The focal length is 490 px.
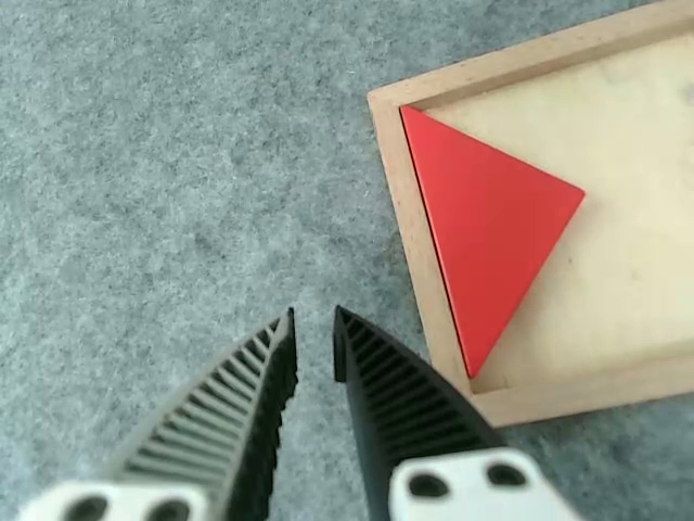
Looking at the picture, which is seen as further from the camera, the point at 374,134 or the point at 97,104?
the point at 97,104

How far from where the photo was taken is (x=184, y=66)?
21.6 cm

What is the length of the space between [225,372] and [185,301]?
9.2cm

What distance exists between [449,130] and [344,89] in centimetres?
5.0

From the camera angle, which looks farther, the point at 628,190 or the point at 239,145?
the point at 239,145

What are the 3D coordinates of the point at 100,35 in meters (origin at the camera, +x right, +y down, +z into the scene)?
(-0.118, -0.110, 0.236)

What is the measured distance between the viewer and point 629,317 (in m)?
0.150

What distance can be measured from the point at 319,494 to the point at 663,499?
0.335ft

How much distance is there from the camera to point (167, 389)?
17.9 centimetres

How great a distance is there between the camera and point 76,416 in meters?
0.185

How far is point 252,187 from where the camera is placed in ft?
0.633

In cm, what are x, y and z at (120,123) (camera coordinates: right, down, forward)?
(-10.0, -6.2, 21.8)

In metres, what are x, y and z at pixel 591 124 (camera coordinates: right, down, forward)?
(0.083, -0.047, 0.166)

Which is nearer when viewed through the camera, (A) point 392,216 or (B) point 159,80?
(A) point 392,216

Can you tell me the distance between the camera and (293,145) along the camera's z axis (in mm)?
193

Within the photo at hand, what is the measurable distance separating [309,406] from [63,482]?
0.097 m

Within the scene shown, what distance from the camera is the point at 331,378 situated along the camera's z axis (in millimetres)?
168

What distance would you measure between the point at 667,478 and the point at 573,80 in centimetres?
13.0

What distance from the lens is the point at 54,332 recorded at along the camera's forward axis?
0.651 ft

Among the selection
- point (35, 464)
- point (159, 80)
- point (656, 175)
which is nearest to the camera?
point (656, 175)

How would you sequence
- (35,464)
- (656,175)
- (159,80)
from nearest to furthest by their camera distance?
1. (656,175)
2. (35,464)
3. (159,80)

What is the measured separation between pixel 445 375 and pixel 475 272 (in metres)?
0.034

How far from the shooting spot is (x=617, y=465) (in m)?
0.145
